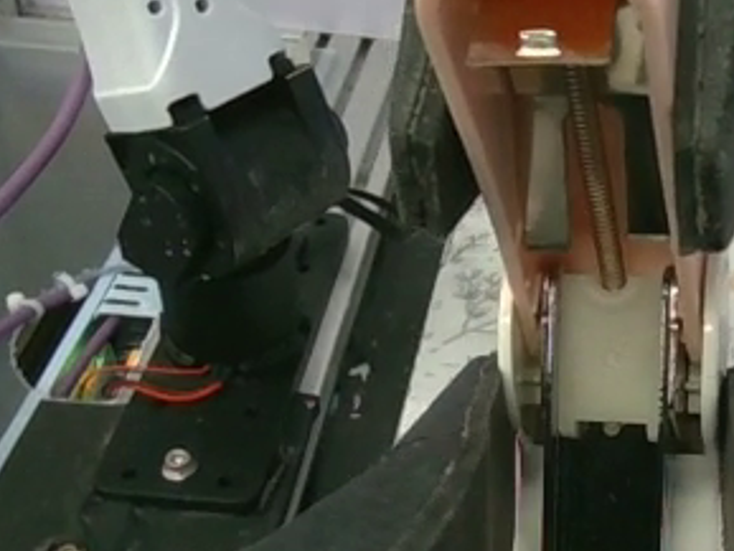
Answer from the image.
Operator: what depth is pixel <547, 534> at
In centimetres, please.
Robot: Maybe 13.5 cm.
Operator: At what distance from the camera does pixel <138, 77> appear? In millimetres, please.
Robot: Looks like 437 mm.
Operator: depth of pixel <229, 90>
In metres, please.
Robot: Approximately 0.446 m.
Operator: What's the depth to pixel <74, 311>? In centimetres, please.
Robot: About 59.5 cm from the camera.
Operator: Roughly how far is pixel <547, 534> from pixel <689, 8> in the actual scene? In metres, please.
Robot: The distance is about 0.068 m.
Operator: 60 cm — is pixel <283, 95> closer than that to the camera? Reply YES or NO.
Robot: YES.
